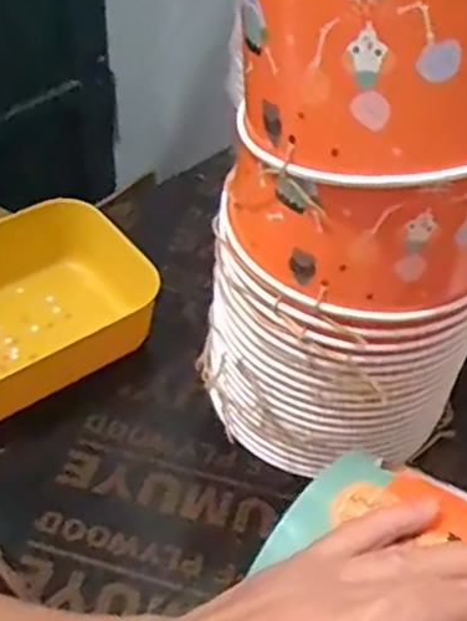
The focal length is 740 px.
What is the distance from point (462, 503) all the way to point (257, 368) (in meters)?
0.15

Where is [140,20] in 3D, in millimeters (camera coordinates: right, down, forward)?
(-179, -549, 1466)

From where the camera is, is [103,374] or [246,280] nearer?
[246,280]

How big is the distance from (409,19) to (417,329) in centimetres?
16.7

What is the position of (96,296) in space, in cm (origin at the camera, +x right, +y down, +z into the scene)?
(-11.6, -1.2, 62.0)

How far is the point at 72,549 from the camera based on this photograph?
0.45 metres

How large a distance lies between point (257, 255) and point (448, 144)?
0.407ft

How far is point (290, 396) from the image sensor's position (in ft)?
1.48

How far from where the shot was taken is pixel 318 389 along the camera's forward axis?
433 millimetres

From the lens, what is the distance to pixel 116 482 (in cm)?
49.3

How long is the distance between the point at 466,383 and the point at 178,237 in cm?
30.6

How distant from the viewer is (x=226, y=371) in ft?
1.63

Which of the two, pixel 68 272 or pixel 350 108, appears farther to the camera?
pixel 68 272

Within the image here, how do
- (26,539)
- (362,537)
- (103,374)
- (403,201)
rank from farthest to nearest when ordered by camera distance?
(103,374), (26,539), (403,201), (362,537)

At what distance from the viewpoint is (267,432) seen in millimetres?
483

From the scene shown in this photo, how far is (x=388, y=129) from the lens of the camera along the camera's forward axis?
31.8 cm

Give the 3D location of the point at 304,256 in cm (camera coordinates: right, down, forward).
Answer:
(3.5, -2.6, 37.7)

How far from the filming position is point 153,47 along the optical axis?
5.005ft

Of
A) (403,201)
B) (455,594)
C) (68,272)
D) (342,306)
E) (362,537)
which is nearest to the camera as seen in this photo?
(455,594)

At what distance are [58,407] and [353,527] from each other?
0.29 metres

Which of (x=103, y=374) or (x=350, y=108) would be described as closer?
(x=350, y=108)

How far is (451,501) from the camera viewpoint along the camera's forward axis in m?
0.34

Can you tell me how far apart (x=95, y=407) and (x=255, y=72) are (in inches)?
10.95
